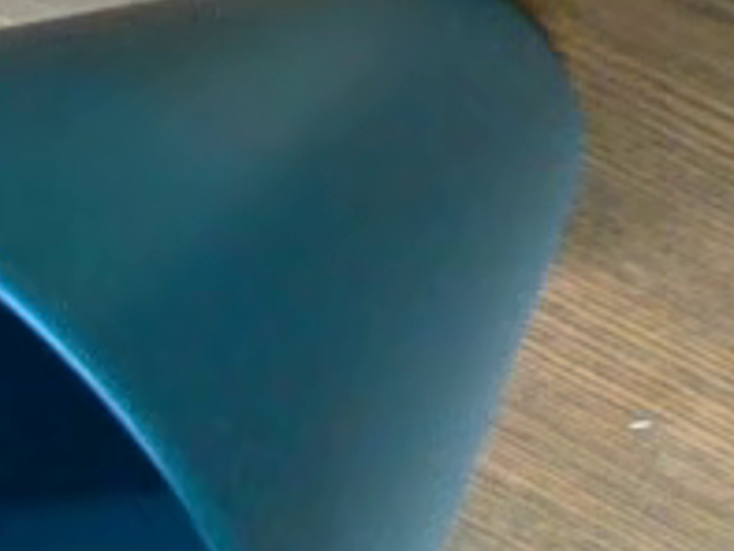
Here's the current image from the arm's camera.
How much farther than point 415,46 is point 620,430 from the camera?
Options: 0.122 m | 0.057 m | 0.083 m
0.083 m
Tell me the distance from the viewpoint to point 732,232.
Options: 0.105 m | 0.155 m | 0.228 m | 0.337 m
0.228 m
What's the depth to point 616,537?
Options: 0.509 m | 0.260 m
0.260 m
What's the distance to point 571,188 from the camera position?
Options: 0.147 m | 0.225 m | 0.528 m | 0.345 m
0.225 m
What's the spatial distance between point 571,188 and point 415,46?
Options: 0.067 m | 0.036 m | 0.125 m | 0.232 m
0.067 m
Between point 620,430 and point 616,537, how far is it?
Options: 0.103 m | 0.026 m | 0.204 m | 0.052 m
0.026 m
